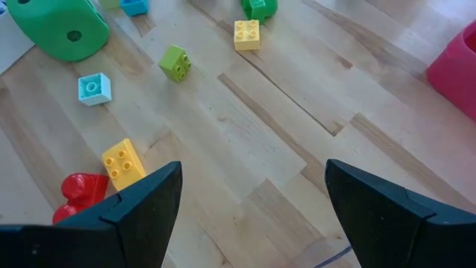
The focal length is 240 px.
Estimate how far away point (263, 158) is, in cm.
27.9
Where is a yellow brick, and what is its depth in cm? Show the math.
Location: (122, 161)
Opposite edges: (107, 172), (137, 157)
Size in the image = sqrt((137 - 107)**2 + (172 - 157)**2) = 34 px
True size ~ 3.6 cm
Depth = focal length * true size / size in the image = 240 * 3.6 / 34 = 25.4 cm
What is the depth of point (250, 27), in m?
0.31
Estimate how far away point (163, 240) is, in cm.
8.6
